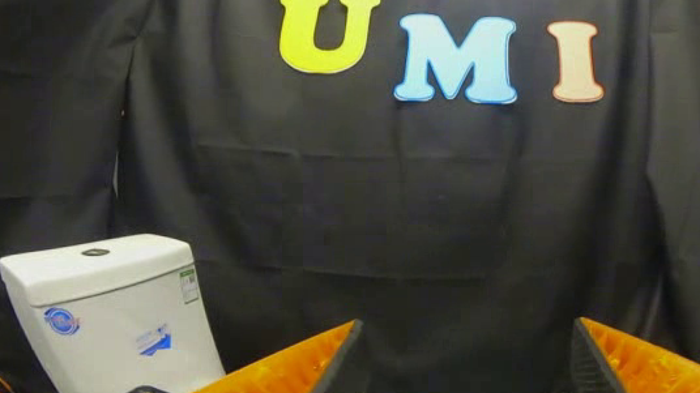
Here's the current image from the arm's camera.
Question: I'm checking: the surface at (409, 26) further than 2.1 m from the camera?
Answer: no

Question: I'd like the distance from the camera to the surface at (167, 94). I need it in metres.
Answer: 1.3 m

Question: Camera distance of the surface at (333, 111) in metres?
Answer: 1.2 m

